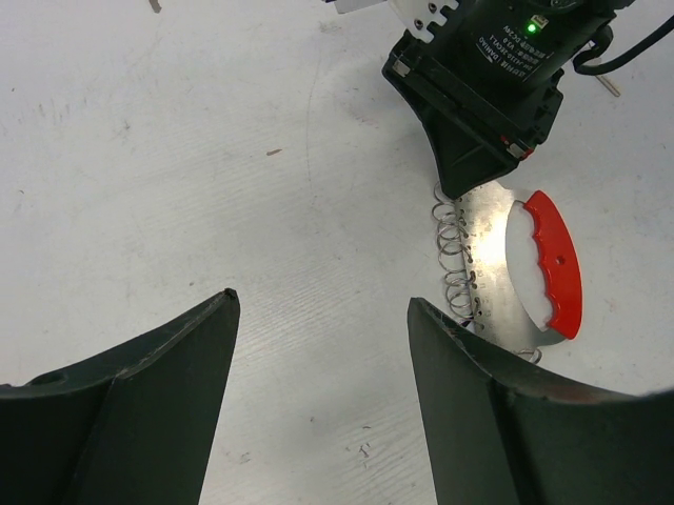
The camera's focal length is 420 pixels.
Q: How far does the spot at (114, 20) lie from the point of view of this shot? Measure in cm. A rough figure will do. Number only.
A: 36
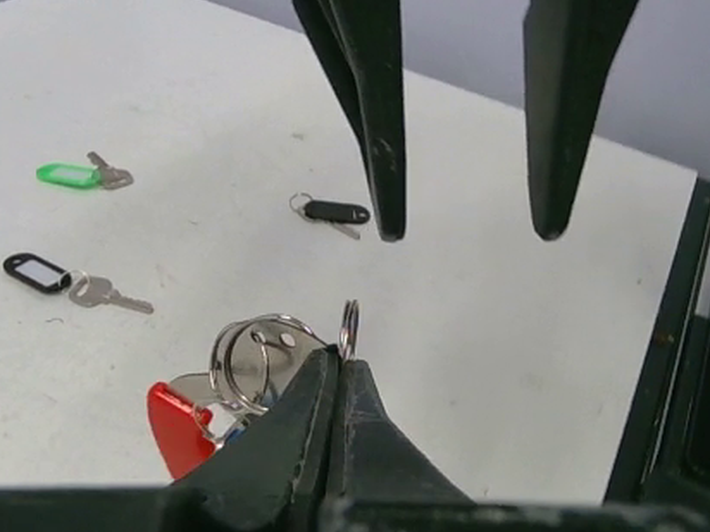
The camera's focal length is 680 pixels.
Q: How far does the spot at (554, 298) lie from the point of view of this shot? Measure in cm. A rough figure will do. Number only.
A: 47
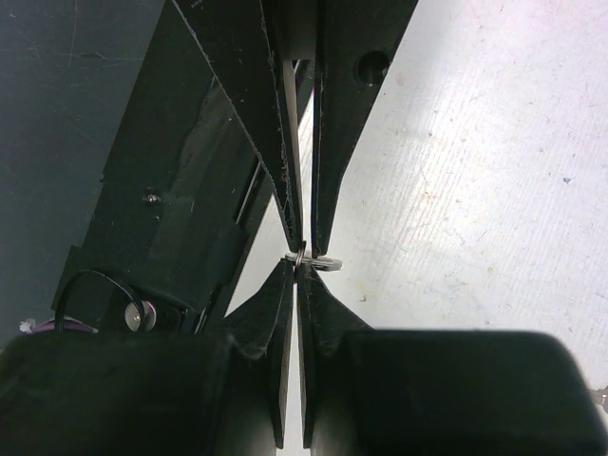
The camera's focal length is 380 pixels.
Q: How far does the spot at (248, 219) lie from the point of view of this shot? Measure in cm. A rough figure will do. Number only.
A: 34
